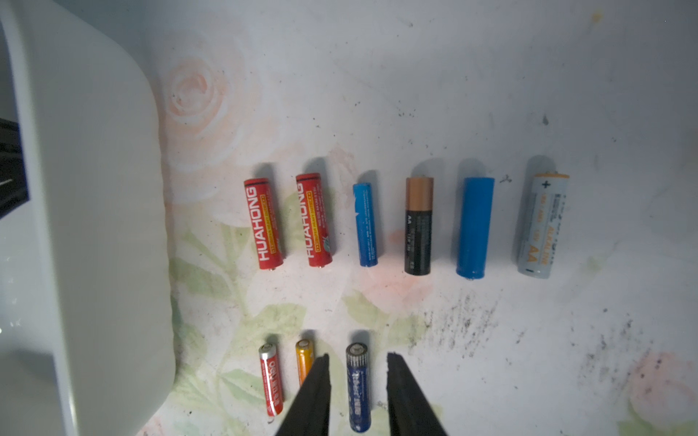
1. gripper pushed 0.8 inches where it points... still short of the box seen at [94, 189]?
yep
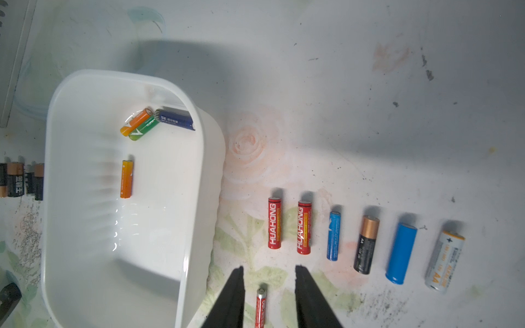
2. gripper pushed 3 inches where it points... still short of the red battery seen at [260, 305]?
nope
